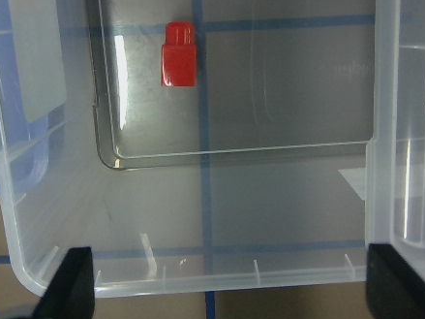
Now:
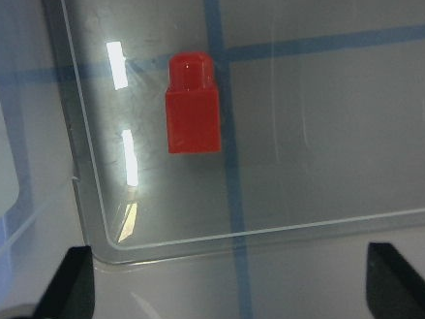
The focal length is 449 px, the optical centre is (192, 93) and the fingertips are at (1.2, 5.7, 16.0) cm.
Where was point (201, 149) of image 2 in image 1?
[183, 85]
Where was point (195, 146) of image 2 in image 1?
[179, 82]
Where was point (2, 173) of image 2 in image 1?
[58, 83]
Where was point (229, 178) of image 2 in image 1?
[201, 112]
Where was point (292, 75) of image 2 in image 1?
[246, 43]
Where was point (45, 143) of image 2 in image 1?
[77, 78]
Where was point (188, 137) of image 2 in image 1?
[174, 76]
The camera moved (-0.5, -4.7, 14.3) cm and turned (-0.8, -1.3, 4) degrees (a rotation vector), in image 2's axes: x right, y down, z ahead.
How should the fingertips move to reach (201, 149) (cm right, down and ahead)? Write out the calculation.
Same point in image 1: (183, 85)
Lens distortion: small
Corrected for the turn = (183, 85) rotated by (0.8, 1.3, -4) degrees = (192, 79)
Parallax in y = 79 - 149 = -70 px
Pixels from centre = 79 - 93 = -14 px
Depth = (focal length × move down - pixels from centre × move ahead) / parallax = (449 × (-4.7) - (-14) × 14.3) / (-70) = (-2110.3 - (-200.2)) / (-70) = -1910.1 / (-70) = 27.3 cm
Right of the camera = (x - centre x) × depth / focal length = (201 - 192) × 27.3 / 449 = 0.5 cm
Down from the camera = (y - centre y) × depth / focal length = (149 - 93) × 27.3 / 449 = 3.4 cm
Offset = (right, down, depth) - fingertips = (0.5, 3.4, 27.3) - (1.2, 5.7, 16.0) = (-0.7, -2.3, 11.3) cm
Between the fingers? no
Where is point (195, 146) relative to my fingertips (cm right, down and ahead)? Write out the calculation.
Same point in image 1: (179, 82)
Lens distortion: small
Corrected for the turn = (179, 82) rotated by (0.8, 1.3, -4) degrees = (188, 76)
Parallax in y = 76 - 146 = -70 px
Pixels from centre = 76 - 93 = -17 px
Depth = (focal length × move down - pixels from centre × move ahead) / parallax = (449 × (-4.7) - (-17) × 14.3) / (-70) = (-2110.3 - (-243.1)) / (-70) = -1867.2 / (-70) = 26.7 cm
Right of the camera = (x - centre x) × depth / focal length = (195 - 192) × 26.7 / 449 = 0.2 cm
Down from the camera = (y - centre y) × depth / focal length = (146 - 93) × 26.7 / 449 = 3.2 cm
Offset = (right, down, depth) - fingertips = (0.2, 3.2, 26.7) - (1.2, 5.7, 16.0) = (-1.0, -2.5, 10.7) cm
Between the fingers? no
